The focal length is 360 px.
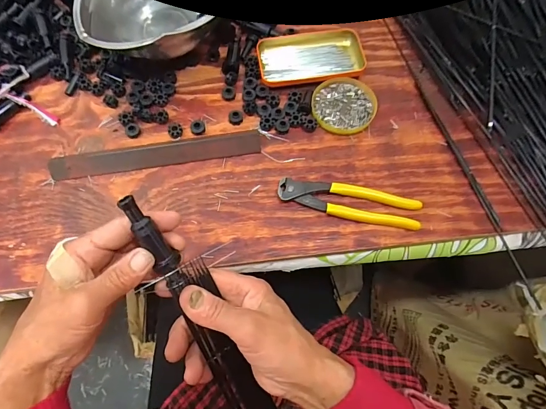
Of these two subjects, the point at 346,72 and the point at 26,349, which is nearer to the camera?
the point at 26,349

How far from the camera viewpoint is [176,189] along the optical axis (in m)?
0.438

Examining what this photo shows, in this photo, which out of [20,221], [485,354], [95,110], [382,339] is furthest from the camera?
[485,354]

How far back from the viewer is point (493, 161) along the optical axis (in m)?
0.475

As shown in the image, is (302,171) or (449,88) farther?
(449,88)

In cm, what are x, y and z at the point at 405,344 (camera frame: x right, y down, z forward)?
(32.2, 34.4, 90.3)

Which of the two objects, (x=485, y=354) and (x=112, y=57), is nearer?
(x=112, y=57)

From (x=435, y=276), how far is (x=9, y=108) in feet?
3.733

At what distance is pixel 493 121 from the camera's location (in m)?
0.478

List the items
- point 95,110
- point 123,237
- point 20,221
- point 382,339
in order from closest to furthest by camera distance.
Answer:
point 123,237 < point 20,221 < point 95,110 < point 382,339

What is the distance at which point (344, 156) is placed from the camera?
0.462 meters

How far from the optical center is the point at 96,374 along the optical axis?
1045mm

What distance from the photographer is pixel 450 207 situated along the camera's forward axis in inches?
17.52

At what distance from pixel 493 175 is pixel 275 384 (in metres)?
0.373

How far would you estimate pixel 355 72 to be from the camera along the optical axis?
50.5cm

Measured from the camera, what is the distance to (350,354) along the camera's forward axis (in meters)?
0.512

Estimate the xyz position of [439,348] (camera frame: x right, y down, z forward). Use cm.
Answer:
(34.2, 29.7, 76.4)

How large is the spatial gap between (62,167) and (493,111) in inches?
21.68

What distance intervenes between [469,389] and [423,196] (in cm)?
44.1

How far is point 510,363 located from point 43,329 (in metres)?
0.754

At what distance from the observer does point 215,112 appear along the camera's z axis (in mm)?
485

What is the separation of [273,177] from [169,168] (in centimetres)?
13.5

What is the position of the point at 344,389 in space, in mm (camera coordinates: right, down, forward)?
(51, 136, 267)
